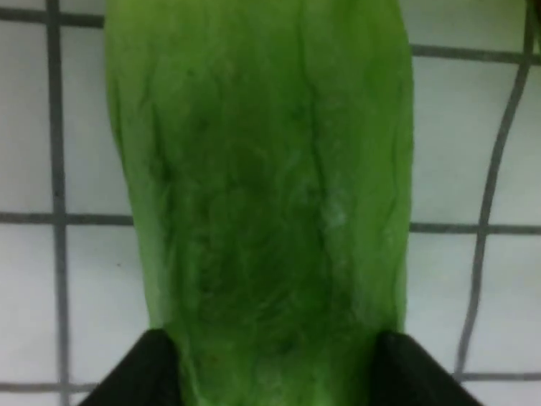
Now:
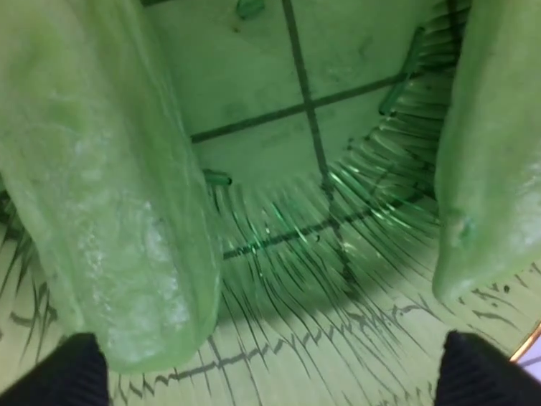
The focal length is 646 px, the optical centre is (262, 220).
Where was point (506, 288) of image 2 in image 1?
out of view
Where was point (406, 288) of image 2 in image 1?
out of view
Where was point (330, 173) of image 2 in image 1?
out of view
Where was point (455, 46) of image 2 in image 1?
out of view
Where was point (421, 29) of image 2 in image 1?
out of view
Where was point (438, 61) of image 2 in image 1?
out of view
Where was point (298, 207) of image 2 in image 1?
out of view
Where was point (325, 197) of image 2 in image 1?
out of view
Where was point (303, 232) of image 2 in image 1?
out of view
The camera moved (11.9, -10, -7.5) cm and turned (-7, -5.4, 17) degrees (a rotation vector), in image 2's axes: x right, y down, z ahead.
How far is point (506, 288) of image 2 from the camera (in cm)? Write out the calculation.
Same point in image 1: out of view, so can't triangulate
Estimated depth ≈ 20.5 cm
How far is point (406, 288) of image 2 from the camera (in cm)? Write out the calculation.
Same point in image 1: out of view, so can't triangulate
Estimated depth ≈ 21.6 cm
